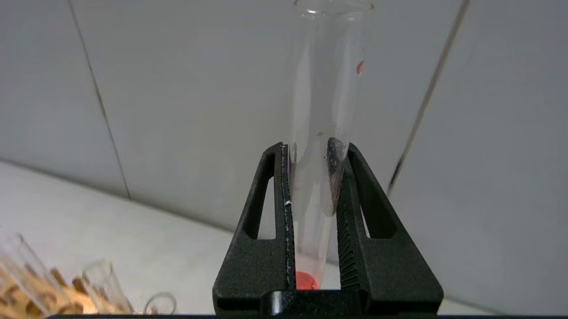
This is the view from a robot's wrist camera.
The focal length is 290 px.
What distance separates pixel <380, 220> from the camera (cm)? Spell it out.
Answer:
Fourteen centimetres.
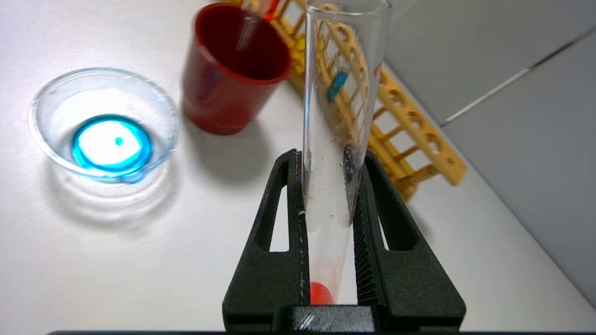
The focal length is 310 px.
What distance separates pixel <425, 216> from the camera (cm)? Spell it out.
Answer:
Thirty-nine centimetres.
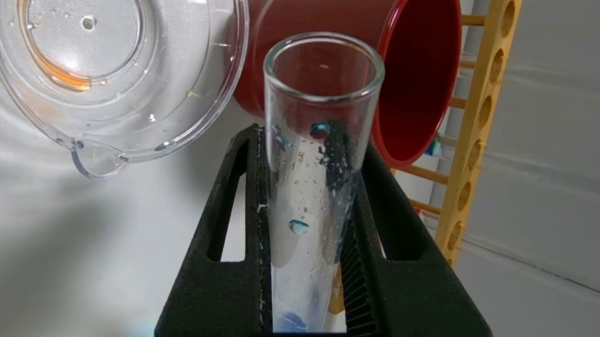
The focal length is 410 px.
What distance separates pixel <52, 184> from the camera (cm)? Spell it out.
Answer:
Fifteen centimetres.
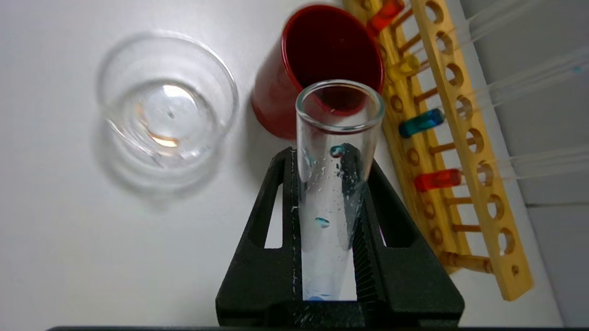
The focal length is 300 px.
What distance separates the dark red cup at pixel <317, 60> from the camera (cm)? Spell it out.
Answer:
Twenty-five centimetres.
